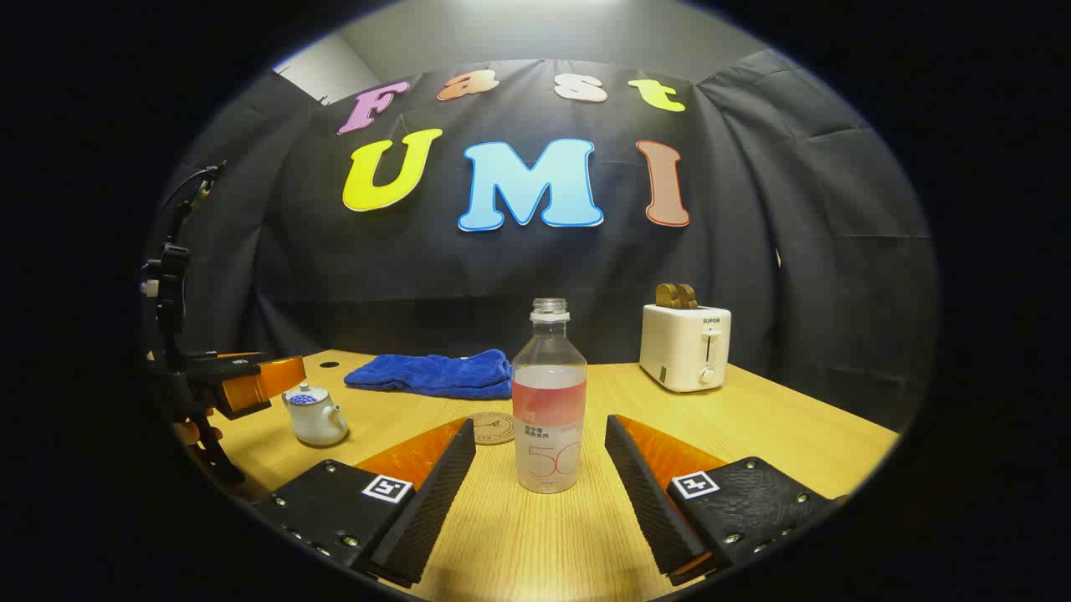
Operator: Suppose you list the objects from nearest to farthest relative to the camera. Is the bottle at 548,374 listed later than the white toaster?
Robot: no
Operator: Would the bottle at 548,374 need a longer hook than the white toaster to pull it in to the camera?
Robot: no
